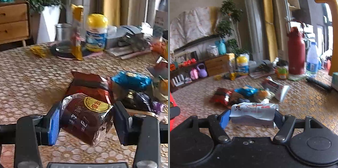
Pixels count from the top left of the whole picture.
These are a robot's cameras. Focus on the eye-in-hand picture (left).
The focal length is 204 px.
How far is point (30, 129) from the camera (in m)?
0.085
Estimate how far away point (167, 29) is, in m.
0.670
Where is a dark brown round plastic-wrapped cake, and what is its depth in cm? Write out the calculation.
Location: (87, 118)
Opposite edges: (61, 109), (110, 128)
Apparent size = sqrt((110 - 61)^2 + (128 - 109)^2) = 53 px
True size ≈ 3.6 cm
Distance = focal length * true size / apparent size = 204 * 3.6 / 53 = 13.9 cm
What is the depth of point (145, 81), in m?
0.414
